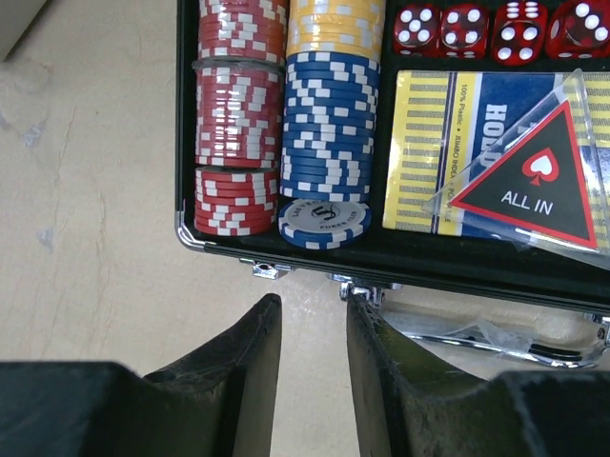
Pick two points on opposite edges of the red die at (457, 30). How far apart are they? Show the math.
Physical size: about 1.8 cm
Endpoints: (440, 29), (488, 32)
Size in the image = sqrt((488 - 440)^2 + (32 - 29)^2) = 48 px
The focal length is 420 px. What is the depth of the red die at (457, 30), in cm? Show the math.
Distance = focal length * physical size / size in the image = 420 * 1.8 / 48 = 15.8 cm
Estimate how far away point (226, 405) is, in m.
0.058
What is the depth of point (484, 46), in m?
0.160
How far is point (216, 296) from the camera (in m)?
0.246
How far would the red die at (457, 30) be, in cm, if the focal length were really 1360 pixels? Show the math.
Distance = focal length * physical size / size in the image = 1360 * 1.8 / 48 = 51.0 cm
